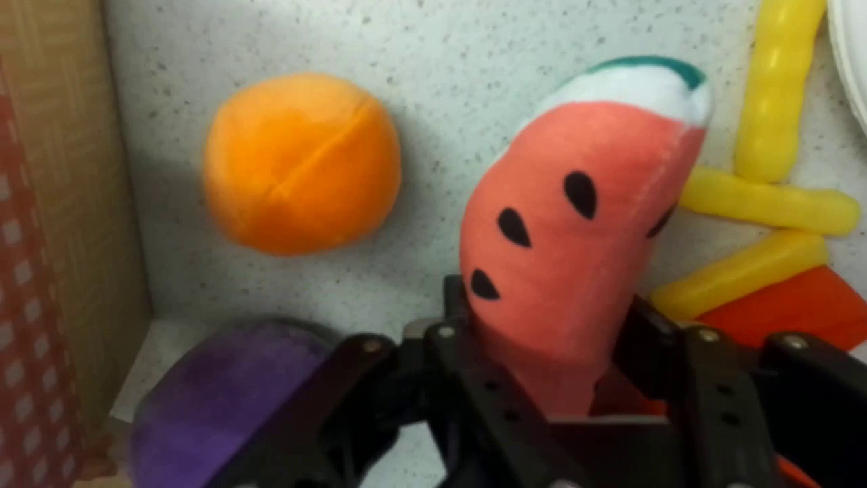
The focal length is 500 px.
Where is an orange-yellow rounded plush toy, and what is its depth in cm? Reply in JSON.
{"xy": [302, 150], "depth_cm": 12.8}
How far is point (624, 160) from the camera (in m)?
0.099
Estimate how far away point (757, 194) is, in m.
0.148
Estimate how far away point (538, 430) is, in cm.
8.4
